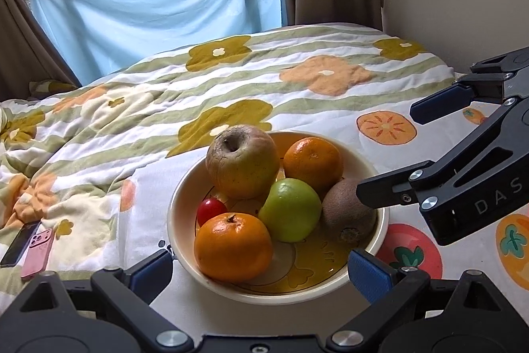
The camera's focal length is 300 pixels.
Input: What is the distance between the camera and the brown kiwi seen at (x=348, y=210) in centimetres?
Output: 23
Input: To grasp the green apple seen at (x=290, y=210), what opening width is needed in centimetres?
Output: 5
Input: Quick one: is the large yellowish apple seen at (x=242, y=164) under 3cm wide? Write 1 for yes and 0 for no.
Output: 0
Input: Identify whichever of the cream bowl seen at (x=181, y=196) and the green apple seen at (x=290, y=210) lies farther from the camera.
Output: cream bowl
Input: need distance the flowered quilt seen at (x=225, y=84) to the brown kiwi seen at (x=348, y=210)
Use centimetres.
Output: 76
